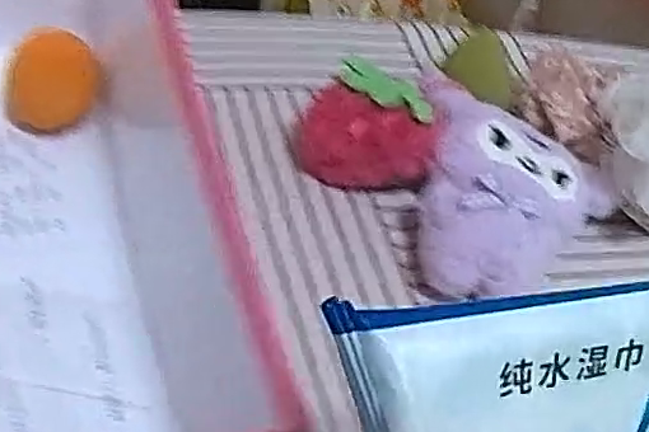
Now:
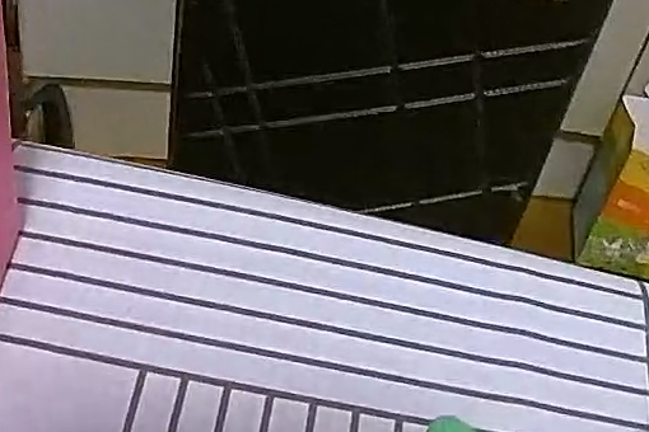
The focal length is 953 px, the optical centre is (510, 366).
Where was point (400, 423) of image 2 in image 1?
[311, 89]
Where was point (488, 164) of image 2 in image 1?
hidden
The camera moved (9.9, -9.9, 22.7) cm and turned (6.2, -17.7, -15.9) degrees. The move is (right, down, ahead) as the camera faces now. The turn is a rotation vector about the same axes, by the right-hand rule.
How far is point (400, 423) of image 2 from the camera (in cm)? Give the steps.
In image 1: (311, 89)
Lens distortion: too large to triangulate
Depth ≈ 21.8 cm
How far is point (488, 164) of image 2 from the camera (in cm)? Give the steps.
In image 1: hidden, so can't triangulate
Depth ≈ 85.8 cm
